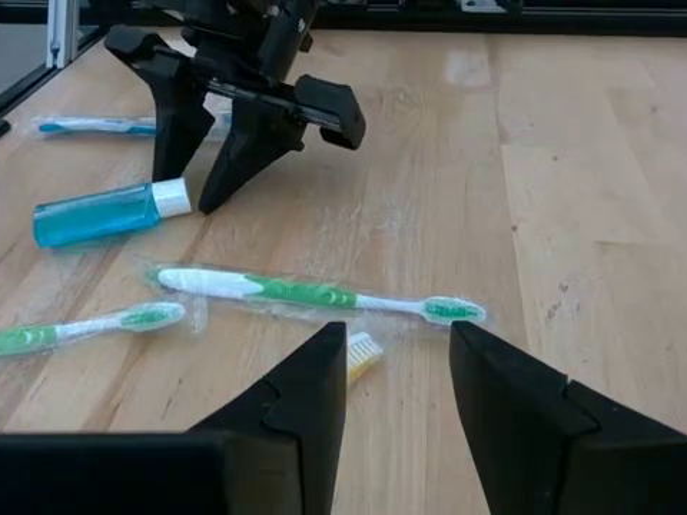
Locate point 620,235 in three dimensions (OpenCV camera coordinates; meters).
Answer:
(0.165, -0.013, 0.270)

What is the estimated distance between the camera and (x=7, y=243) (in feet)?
0.950

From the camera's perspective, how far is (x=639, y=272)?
250mm

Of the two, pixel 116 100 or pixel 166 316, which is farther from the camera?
pixel 116 100

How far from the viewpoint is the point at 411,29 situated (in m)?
0.492

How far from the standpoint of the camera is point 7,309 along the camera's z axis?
0.253 meters

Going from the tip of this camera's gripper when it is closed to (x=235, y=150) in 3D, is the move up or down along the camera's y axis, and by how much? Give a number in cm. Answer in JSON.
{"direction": "up", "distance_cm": 8.5}

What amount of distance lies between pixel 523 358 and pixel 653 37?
526mm

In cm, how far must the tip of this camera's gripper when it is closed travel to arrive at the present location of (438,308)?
12.2

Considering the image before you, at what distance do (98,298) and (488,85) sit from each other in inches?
13.75

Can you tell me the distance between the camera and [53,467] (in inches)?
1.39

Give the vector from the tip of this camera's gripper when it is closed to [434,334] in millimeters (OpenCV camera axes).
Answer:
(33, 19, 120)

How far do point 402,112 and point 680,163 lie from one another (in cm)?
20.4

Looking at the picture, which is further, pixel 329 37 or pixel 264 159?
pixel 329 37

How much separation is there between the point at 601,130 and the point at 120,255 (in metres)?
0.350

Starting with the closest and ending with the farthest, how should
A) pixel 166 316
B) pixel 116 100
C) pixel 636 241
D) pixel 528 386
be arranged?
pixel 528 386 → pixel 166 316 → pixel 636 241 → pixel 116 100

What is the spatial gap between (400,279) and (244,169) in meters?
0.125

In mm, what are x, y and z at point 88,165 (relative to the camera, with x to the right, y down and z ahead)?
(-190, -69, 346)

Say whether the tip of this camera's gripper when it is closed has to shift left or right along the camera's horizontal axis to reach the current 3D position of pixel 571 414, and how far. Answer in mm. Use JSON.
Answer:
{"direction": "right", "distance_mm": 19}

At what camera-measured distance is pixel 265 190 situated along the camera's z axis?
1.033ft

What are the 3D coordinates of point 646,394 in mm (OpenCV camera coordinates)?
(135, 61, 202)

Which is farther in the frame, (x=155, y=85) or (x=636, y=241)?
(x=155, y=85)

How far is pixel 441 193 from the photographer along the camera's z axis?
305 millimetres

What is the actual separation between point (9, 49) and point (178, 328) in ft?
1.536

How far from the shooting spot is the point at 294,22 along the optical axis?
280 millimetres

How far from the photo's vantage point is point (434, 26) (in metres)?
0.485

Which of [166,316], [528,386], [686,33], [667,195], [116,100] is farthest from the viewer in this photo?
[686,33]
